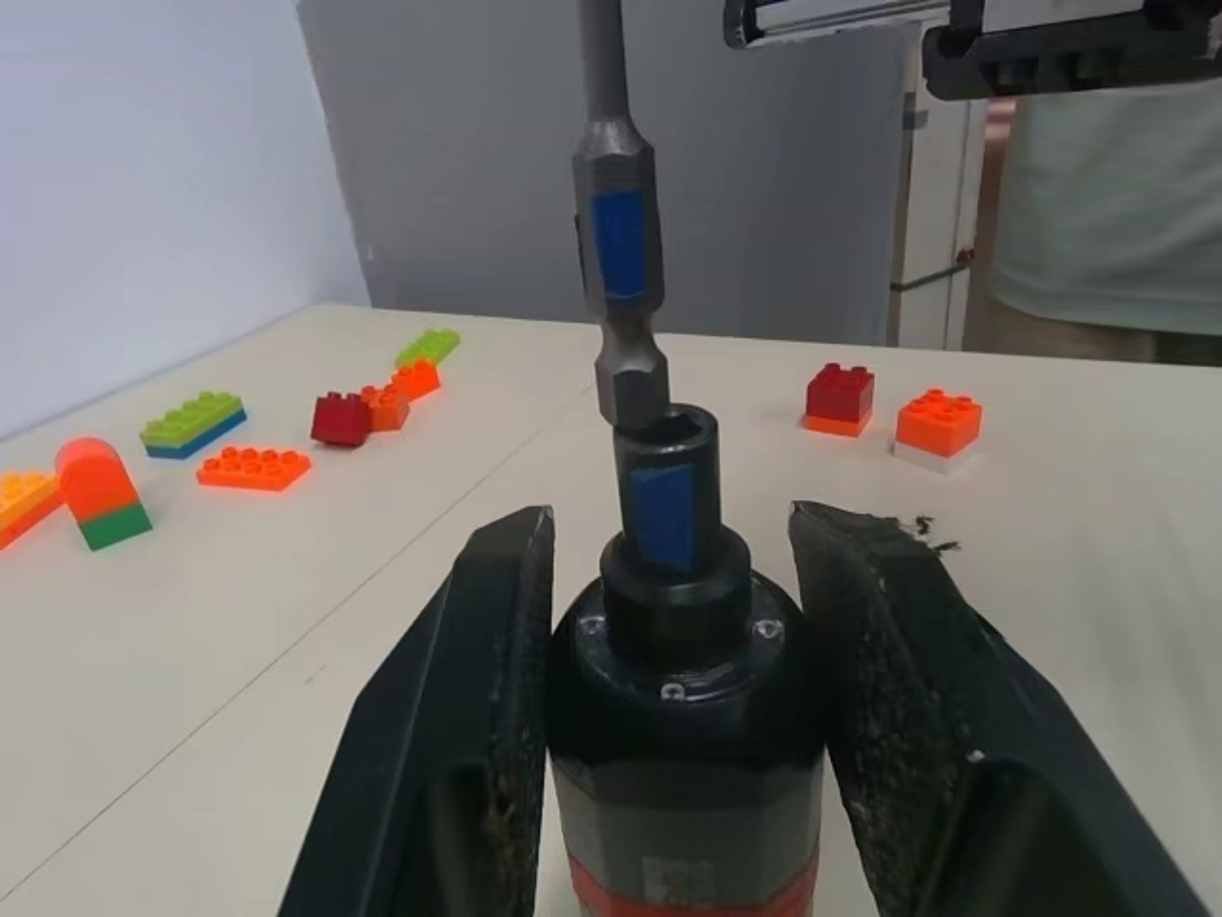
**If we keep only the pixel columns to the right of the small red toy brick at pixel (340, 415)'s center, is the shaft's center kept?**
yes

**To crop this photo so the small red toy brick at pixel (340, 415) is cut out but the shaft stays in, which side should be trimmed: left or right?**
left

